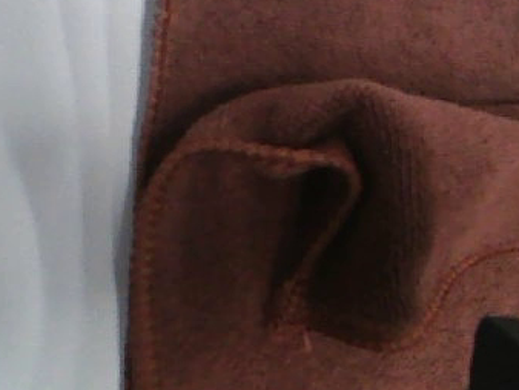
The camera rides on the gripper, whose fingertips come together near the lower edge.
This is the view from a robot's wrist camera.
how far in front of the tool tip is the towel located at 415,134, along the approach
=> Roughly 4.2 cm ahead of the tips.
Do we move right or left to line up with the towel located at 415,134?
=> Right, no doubt.
